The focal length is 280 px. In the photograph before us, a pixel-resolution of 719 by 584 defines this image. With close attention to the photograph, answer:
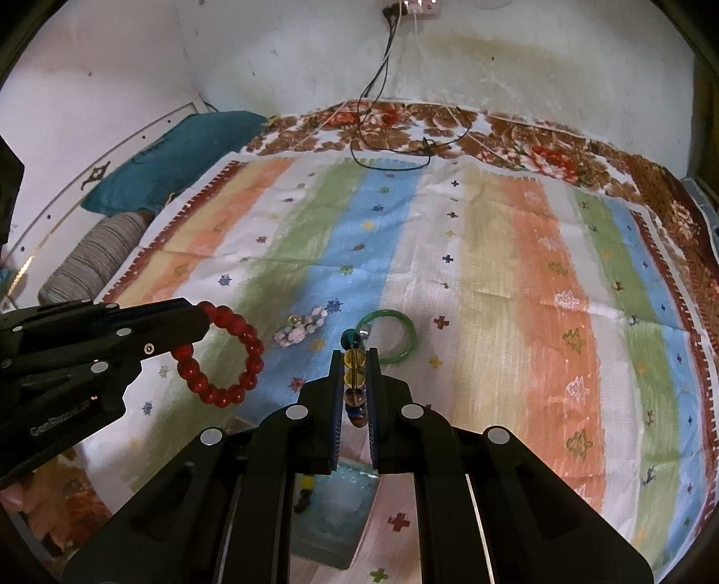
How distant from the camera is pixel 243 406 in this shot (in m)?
0.276

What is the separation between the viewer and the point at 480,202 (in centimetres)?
47.8

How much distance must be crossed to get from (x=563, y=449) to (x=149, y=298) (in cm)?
65.8

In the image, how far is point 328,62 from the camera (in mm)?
704

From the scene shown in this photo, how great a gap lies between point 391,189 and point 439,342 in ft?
1.157

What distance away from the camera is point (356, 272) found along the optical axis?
1.294ft

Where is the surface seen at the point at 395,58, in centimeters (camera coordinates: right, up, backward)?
(11.6, 75.7, -64.3)

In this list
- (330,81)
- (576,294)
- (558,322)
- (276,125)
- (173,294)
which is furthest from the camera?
(276,125)

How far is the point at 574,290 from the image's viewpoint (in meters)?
0.327

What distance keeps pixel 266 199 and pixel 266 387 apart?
42.7 cm

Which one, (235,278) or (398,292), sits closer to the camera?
(398,292)

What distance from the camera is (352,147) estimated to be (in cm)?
69.7

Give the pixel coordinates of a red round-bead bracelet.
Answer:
[220, 362]

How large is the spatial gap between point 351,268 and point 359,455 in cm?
25.3

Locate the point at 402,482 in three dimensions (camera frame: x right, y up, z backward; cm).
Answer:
(4.1, -17.6, -21.2)

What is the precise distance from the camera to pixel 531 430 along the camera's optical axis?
22.2cm

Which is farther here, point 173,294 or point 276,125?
point 276,125

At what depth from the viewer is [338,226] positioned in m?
0.471
